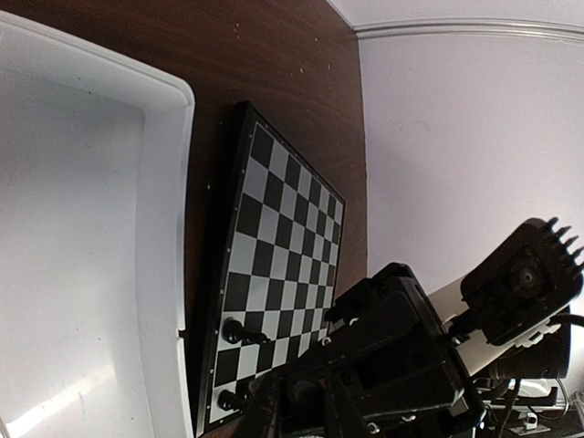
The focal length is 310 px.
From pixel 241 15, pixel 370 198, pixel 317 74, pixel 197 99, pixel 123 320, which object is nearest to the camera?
pixel 123 320

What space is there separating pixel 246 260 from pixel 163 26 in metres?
0.192

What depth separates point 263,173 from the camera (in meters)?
0.267

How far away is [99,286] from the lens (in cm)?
14.2

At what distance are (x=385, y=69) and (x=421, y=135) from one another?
0.184m

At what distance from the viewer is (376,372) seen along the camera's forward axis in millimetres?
134

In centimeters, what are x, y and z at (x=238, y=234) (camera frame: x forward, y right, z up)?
(23.9, -4.9, -0.6)

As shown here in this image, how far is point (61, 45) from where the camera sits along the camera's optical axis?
8.0 cm

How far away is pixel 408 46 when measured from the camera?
0.622 m

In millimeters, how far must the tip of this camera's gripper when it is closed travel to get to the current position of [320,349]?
19

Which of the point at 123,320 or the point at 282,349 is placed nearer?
the point at 123,320

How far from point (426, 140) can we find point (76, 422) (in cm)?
75.8

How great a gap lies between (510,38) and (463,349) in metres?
0.752

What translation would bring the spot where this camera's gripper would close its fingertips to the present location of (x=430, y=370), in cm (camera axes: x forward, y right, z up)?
(2.0, 5.4, -0.8)

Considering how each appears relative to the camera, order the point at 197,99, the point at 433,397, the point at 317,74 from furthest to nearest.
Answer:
the point at 317,74 > the point at 197,99 > the point at 433,397

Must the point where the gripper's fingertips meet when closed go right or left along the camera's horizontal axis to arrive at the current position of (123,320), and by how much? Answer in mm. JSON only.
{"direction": "left", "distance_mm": 106}

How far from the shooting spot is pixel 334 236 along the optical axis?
0.449 metres

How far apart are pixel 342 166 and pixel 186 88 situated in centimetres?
40.0

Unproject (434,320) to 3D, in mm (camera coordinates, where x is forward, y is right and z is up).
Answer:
(145, 70, -48)

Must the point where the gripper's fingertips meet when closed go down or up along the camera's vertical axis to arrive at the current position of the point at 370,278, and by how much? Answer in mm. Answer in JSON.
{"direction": "up", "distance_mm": 24}

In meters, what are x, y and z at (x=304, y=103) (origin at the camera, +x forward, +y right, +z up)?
(0.373, 0.005, 0.159)

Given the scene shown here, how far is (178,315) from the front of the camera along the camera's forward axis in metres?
0.150

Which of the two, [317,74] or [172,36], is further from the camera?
[317,74]

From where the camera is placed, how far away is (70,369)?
0.121 meters

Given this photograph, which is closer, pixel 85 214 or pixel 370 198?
pixel 85 214

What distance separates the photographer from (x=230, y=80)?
23.7 cm

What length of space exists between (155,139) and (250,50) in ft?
0.525
